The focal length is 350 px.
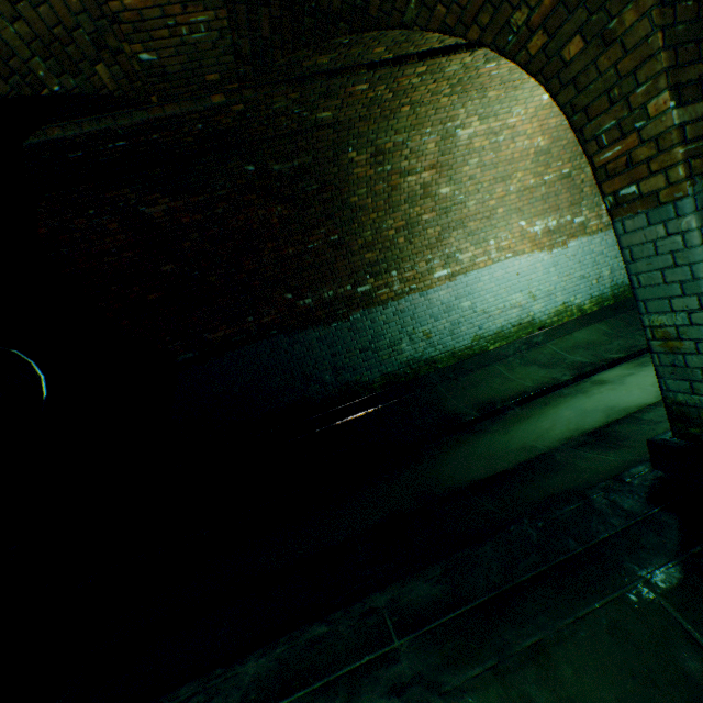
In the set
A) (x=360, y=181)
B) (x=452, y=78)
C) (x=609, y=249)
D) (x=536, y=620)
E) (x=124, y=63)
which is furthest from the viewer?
(x=609, y=249)

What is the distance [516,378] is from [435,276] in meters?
2.47

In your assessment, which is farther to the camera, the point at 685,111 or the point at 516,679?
the point at 685,111

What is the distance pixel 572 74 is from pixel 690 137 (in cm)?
78

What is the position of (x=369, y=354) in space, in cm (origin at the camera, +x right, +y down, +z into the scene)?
(35, 5, 677)

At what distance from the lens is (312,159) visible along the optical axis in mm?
5227

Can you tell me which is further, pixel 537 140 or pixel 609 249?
pixel 609 249

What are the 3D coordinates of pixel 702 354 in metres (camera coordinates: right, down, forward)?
(2.12, 0.02, 2.12)

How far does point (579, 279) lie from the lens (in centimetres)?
762

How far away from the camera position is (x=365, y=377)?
22.2 feet

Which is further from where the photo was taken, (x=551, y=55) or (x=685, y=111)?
(x=551, y=55)

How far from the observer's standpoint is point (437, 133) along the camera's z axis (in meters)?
5.66

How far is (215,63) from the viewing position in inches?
128

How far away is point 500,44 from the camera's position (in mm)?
2395

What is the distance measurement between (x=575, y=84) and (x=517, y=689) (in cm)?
329

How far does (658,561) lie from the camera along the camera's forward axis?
1.88m

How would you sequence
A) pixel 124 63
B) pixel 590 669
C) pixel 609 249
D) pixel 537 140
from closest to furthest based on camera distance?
1. pixel 590 669
2. pixel 124 63
3. pixel 537 140
4. pixel 609 249

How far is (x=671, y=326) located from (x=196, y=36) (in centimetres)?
420

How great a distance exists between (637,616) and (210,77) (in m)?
5.06

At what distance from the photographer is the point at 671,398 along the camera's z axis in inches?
94.3

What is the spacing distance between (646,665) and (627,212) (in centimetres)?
241

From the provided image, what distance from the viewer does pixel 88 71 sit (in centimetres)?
281

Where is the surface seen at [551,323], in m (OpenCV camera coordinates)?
(4.29, -0.60, 7.52)
